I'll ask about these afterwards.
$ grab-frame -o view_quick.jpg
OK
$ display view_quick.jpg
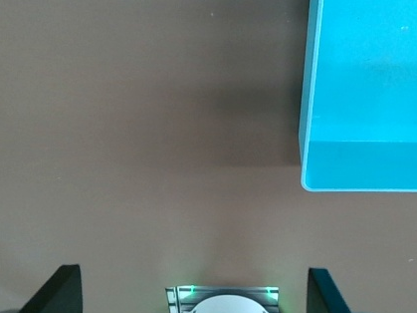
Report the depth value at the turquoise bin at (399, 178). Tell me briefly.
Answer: Approximately 17.4 inches.
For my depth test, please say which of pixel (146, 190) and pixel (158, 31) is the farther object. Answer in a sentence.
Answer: The farther one is pixel (146, 190).
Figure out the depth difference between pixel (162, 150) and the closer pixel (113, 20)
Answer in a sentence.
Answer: I'd say 3.6 inches.
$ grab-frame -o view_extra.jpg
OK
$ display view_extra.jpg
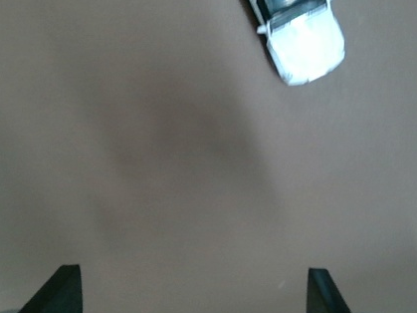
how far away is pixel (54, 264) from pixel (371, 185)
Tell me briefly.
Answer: ~11.4 inches
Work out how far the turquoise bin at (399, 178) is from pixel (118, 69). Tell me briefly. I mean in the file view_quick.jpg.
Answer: Roughly 14.4 inches in a straight line.
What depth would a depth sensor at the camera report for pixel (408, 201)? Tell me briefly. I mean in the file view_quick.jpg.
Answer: Close to 21.9 inches.
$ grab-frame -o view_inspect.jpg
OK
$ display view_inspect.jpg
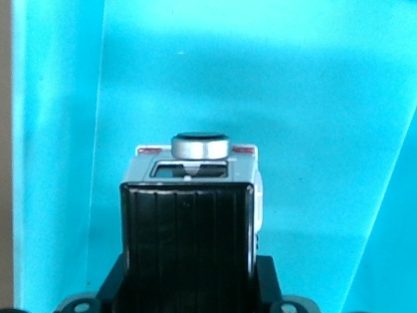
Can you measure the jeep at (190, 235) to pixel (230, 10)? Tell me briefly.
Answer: Close to 6.4 inches.
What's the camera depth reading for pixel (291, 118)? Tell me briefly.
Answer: Somewhere near 10.5 inches.
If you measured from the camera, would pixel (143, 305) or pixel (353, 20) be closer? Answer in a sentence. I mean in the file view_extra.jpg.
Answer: The nearer one is pixel (353, 20).
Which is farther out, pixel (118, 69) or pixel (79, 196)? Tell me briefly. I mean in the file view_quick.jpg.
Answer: Probably pixel (79, 196).
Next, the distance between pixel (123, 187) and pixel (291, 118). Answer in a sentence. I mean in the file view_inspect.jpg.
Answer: It's about 6.6 inches.
